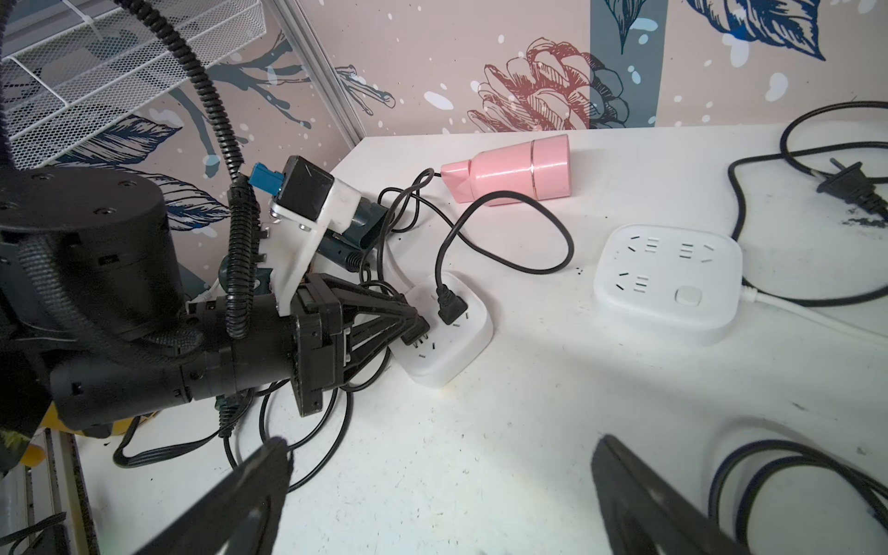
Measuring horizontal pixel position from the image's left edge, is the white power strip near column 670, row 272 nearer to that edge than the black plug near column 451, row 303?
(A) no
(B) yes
A

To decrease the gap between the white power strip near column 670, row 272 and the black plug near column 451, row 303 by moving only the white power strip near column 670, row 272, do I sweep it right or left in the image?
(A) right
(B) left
B

